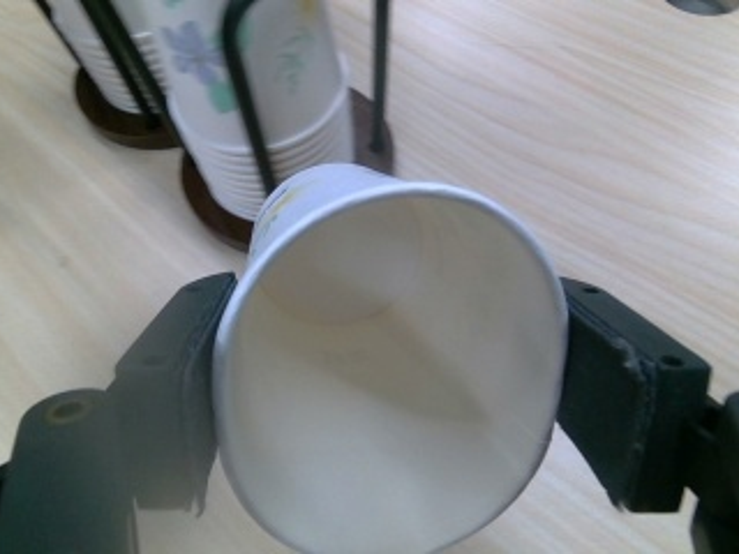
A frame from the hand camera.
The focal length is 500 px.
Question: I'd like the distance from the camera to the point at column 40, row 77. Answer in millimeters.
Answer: approx. 293 millimeters

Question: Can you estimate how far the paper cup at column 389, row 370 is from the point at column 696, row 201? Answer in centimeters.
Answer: approx. 19.1 centimeters

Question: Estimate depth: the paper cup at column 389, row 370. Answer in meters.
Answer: approx. 0.133 meters

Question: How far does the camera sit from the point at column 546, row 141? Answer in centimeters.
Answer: approx. 25.8 centimeters

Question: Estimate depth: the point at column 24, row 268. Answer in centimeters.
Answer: approx. 23.6 centimeters

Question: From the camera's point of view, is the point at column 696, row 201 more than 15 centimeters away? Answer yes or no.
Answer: yes

